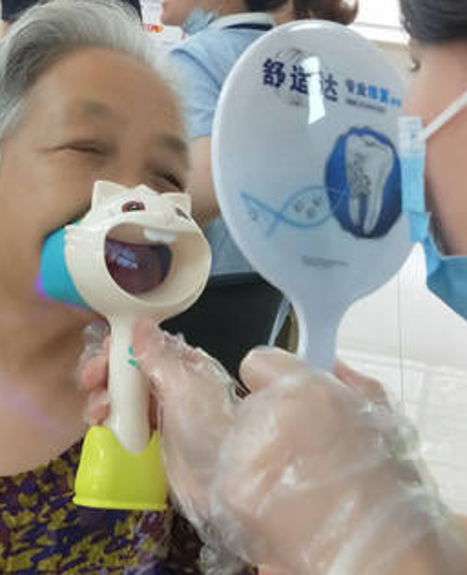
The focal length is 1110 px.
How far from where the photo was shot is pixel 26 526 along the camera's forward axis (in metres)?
1.08

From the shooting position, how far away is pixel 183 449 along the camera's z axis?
2.76 ft

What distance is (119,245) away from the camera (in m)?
1.03

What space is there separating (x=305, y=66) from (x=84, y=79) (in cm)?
28

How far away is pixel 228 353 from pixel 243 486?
115 cm

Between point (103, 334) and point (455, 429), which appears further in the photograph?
point (455, 429)

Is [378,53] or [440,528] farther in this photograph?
[378,53]

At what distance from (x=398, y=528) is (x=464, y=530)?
230 mm

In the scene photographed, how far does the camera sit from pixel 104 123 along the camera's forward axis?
1206 millimetres

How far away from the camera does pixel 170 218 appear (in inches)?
39.9

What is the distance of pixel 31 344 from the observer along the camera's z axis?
120 cm

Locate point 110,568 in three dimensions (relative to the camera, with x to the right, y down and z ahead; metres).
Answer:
(-0.12, 0.28, 1.09)

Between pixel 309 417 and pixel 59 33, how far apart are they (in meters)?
0.68

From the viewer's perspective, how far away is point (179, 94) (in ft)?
4.21

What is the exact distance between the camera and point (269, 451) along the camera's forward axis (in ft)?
2.39

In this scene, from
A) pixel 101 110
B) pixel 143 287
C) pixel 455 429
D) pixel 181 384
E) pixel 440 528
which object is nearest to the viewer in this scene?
pixel 440 528

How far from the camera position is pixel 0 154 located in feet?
4.02

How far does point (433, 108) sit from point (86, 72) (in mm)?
591

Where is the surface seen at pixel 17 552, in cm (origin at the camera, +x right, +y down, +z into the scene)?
(-21, 26, 107)

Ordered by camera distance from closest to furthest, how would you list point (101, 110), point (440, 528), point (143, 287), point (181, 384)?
point (440, 528), point (181, 384), point (143, 287), point (101, 110)

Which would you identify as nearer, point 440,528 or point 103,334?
point 440,528

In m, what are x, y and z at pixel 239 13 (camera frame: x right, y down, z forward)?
(0.01, -0.67, 2.81)

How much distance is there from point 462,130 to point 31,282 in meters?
0.59
